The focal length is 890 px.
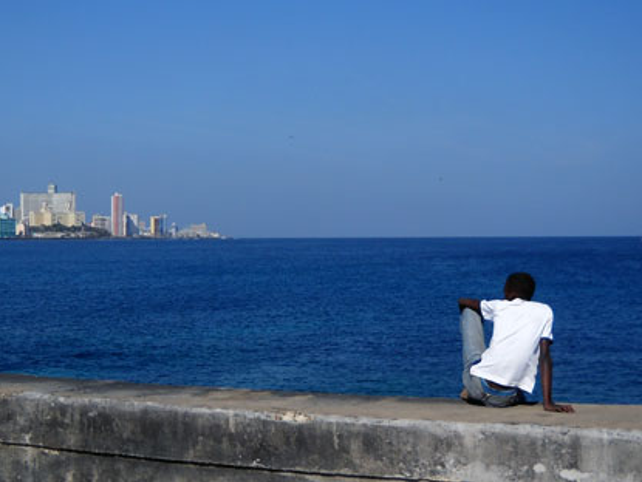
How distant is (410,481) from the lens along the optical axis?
162 inches

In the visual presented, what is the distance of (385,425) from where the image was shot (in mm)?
4136

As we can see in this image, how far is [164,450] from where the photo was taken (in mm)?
4414

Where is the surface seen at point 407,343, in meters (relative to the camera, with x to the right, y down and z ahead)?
(3.30, 3.93, 34.51)

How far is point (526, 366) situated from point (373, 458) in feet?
4.07

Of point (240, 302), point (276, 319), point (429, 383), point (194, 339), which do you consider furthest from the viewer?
point (240, 302)

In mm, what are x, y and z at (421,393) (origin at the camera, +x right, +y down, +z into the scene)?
(2710, 4120, 24469)

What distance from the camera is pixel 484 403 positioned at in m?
4.82

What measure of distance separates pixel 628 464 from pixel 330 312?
4287cm

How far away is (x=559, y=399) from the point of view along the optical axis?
2415 centimetres

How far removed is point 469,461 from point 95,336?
34396 mm

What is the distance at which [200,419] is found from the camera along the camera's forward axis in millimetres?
4359

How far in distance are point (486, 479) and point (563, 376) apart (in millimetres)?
25106

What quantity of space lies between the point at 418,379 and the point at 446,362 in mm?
3691

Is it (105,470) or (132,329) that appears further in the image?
(132,329)

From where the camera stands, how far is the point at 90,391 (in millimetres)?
4806

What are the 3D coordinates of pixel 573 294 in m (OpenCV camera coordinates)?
(17.64, 3.73, 63.67)

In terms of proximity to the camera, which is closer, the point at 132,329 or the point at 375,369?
the point at 375,369

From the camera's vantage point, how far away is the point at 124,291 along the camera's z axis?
205ft

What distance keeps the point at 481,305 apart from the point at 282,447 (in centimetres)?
149

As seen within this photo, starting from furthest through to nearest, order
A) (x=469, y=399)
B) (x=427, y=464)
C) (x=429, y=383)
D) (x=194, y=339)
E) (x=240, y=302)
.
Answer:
(x=240, y=302)
(x=194, y=339)
(x=429, y=383)
(x=469, y=399)
(x=427, y=464)

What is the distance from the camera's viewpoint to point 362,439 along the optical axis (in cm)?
416

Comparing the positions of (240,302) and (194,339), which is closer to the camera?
(194,339)
